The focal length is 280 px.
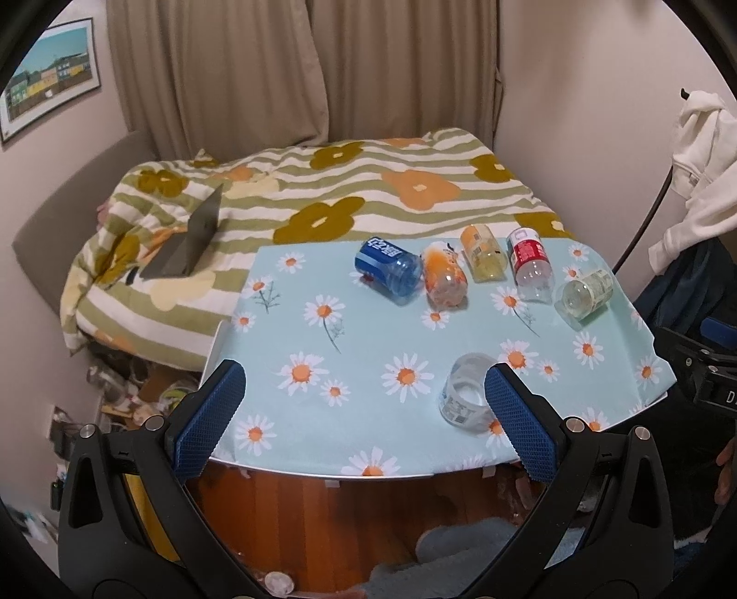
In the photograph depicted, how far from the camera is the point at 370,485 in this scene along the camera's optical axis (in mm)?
806

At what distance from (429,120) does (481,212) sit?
0.946 metres

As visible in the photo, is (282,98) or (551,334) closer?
(551,334)

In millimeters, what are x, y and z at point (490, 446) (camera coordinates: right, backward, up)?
(140, -259, -185)

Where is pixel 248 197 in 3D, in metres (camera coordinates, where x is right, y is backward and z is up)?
(-0.460, -1.010, 0.330)

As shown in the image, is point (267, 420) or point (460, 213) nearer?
point (267, 420)

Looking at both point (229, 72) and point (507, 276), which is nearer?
point (507, 276)

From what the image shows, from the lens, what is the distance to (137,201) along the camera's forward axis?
2.769 feet

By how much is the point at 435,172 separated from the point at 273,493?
1.402 m

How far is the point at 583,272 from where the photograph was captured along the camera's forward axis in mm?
434

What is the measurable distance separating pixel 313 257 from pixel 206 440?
433 mm

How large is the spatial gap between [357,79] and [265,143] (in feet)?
2.031

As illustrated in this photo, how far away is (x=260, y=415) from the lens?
0.301 meters

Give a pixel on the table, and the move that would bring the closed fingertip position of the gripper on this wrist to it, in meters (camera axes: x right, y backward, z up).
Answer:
[286, 332], offset (-0.113, -0.256, -0.036)

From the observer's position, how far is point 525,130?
106.2 cm

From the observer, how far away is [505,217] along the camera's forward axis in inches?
27.75

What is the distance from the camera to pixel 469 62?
3.699 ft

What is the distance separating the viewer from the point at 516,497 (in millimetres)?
681
